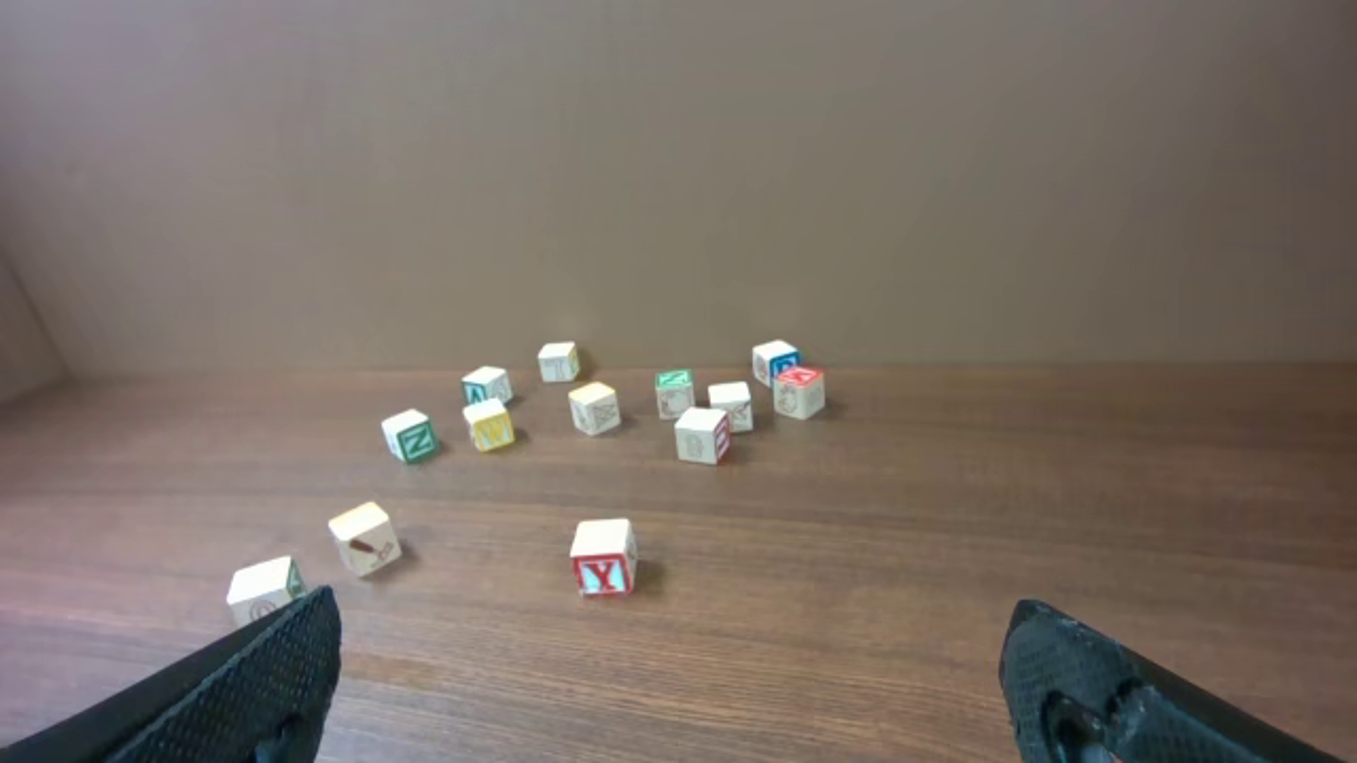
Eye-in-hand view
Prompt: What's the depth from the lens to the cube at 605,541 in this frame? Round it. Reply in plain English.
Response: The z-distance from the camera to the cube at 605,541 is 38 centimeters.

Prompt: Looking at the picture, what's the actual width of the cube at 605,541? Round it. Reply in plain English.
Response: The cube at 605,541 is roughly 4 centimeters across.

